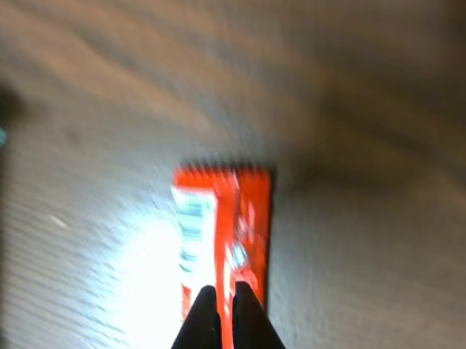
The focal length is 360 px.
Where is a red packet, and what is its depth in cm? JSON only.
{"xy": [222, 194], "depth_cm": 13.0}
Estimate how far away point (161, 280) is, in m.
0.143
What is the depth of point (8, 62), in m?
0.140
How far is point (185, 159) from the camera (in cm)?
13.4
